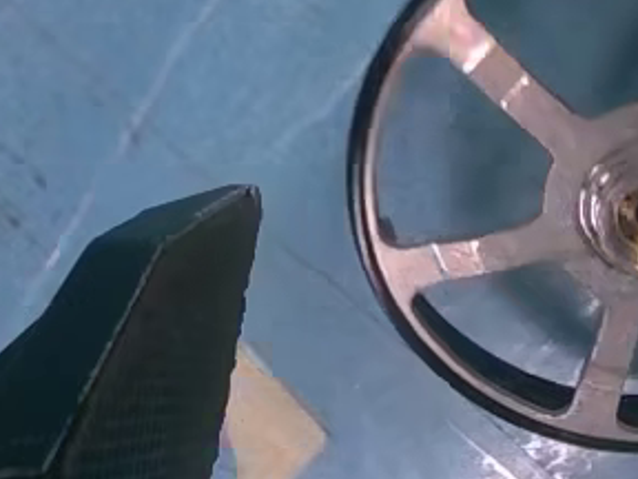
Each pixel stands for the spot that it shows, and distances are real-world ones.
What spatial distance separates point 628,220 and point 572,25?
0.032 m

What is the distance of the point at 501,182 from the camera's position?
0.142 metres

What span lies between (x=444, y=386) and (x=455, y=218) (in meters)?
0.029

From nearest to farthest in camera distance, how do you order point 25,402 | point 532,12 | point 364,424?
point 25,402, point 532,12, point 364,424

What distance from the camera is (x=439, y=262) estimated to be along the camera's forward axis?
0.134 metres

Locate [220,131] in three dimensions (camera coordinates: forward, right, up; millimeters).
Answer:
(158, -17, 19)

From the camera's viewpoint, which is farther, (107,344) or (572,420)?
(572,420)

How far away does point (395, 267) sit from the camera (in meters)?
0.136

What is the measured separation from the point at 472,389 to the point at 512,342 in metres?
0.014

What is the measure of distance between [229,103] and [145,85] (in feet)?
0.058

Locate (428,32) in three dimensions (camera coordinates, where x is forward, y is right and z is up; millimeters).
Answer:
(128, 16, 31)

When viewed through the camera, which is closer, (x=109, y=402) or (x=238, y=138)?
(x=109, y=402)

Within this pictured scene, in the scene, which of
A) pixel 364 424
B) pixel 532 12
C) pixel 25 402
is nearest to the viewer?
pixel 25 402

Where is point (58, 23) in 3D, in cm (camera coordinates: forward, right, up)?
(16.8, -4.8, 4.1)

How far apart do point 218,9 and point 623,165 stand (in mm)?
76

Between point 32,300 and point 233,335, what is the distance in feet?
0.327

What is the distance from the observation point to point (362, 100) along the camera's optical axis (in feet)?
0.447

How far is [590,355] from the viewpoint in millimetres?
133

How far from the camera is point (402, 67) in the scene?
0.434ft

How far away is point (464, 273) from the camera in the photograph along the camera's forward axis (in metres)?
0.133

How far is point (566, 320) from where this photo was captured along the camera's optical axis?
0.144 metres

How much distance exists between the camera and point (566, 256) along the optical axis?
0.408ft

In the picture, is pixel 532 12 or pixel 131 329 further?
pixel 532 12
